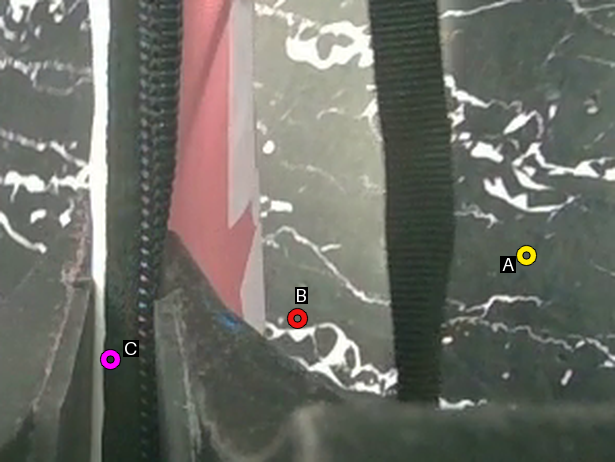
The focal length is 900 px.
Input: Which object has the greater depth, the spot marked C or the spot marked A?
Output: The spot marked A
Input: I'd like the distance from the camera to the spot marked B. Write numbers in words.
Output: Forty-eight centimetres
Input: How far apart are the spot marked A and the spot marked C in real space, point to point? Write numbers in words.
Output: Thirty-seven centimetres
